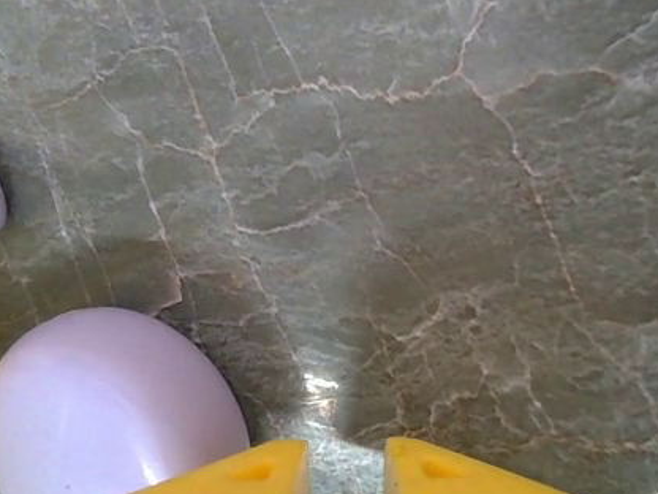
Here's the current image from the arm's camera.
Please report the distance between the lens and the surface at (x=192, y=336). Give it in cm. Around 10.9 cm.
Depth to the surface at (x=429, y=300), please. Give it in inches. Around 3.5 in.
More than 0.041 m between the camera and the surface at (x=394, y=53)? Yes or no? Yes.
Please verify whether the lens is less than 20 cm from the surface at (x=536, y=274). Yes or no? Yes.
